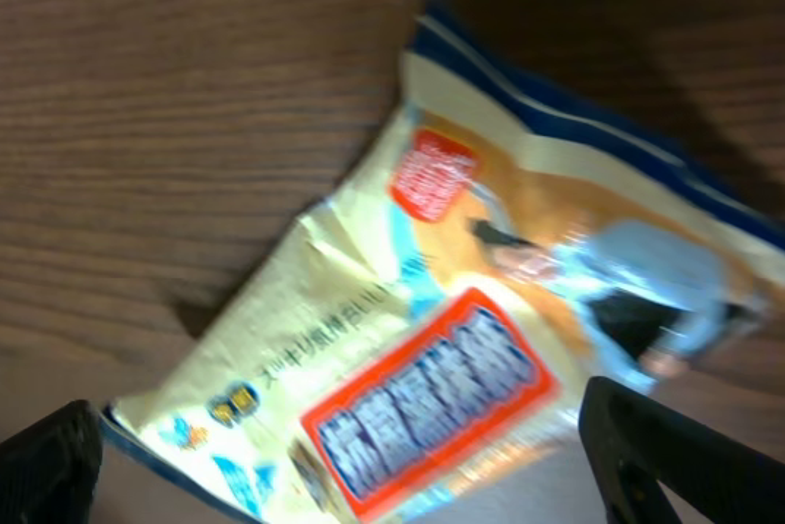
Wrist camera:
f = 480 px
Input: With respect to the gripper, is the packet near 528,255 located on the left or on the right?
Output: Right
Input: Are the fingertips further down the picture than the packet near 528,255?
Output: Yes
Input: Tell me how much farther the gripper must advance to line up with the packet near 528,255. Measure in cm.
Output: 4.8 centimeters
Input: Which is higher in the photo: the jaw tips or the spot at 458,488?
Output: The jaw tips
